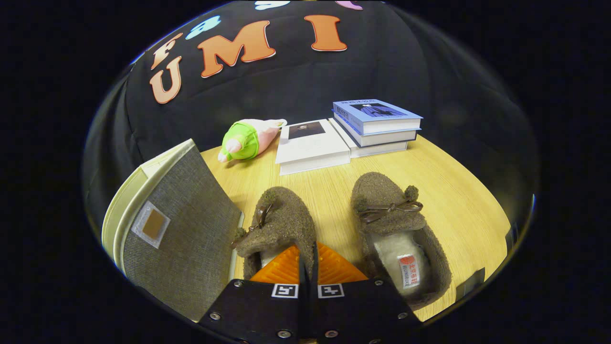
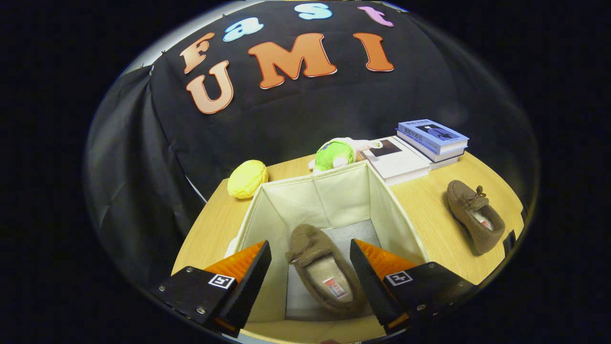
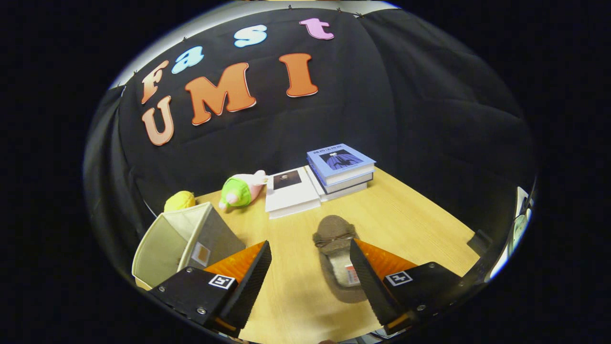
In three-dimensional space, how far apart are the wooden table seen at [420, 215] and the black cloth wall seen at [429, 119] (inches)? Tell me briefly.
24.1 inches
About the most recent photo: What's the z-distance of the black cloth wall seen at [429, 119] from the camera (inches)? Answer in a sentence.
I'd say 22.2 inches.
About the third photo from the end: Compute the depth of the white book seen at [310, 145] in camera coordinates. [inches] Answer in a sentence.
Its depth is about 14.5 inches.
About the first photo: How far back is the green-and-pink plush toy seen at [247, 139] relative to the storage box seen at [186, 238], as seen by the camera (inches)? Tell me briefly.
Something like 9.8 inches.
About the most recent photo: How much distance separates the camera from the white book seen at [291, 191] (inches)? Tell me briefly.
Looks like 19.4 inches.
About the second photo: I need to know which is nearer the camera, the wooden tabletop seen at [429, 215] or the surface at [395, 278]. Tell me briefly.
Looks like the surface at [395, 278].
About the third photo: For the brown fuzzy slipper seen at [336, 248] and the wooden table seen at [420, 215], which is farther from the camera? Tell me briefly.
The wooden table.
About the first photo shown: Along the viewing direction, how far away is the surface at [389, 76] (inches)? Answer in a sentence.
Its depth is about 20.4 inches.
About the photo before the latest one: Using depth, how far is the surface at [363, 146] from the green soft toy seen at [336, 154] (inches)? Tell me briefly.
Estimated: 3.8 inches.
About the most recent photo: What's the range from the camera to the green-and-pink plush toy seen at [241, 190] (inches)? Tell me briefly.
Approximately 18.2 inches.
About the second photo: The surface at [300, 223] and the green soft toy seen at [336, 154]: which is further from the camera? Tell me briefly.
The green soft toy seen at [336, 154], I'd say.
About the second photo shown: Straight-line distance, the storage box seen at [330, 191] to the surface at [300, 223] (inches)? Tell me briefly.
Best guess: 4.4 inches.
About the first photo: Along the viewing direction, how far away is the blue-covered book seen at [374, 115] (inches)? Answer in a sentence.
The depth is 11.8 inches.
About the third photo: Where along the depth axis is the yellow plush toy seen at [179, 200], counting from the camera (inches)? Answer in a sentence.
It's roughly 19.3 inches from the lens.
